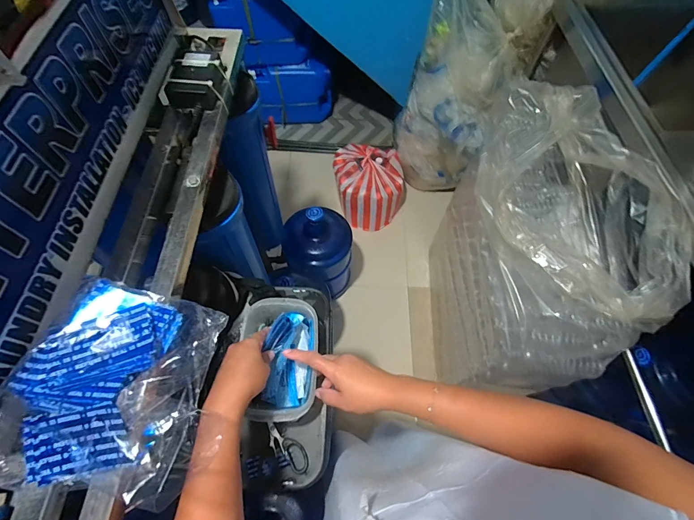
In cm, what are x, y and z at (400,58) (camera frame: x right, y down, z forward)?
(23.2, -86.9, 145.9)

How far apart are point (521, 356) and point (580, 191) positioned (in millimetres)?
472

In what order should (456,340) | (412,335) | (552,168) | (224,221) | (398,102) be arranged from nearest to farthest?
(224,221)
(552,168)
(456,340)
(412,335)
(398,102)

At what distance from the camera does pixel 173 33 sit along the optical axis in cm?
59.7

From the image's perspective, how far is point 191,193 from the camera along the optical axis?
1.464 ft

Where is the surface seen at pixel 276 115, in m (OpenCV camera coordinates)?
(-0.388, -0.800, 1.876)

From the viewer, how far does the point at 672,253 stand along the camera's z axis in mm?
636

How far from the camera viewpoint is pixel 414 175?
1.620 meters

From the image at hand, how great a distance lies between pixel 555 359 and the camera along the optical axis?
0.792 meters

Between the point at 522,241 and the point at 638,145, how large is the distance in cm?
31.5

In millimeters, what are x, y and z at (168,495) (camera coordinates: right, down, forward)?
(-130, 172, 247)

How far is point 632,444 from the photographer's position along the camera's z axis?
0.988ft

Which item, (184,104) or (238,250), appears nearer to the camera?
(184,104)

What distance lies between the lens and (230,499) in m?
0.342

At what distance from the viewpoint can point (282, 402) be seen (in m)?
0.516

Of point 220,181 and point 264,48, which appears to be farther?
point 264,48

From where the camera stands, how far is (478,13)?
110.5 centimetres

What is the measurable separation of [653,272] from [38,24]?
3.270 ft

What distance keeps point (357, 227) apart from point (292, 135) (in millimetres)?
768

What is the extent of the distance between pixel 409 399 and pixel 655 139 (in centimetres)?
79.0

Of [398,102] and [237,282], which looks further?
[398,102]

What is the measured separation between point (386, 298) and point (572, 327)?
912 mm

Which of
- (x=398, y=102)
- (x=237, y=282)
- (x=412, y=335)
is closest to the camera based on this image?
(x=237, y=282)
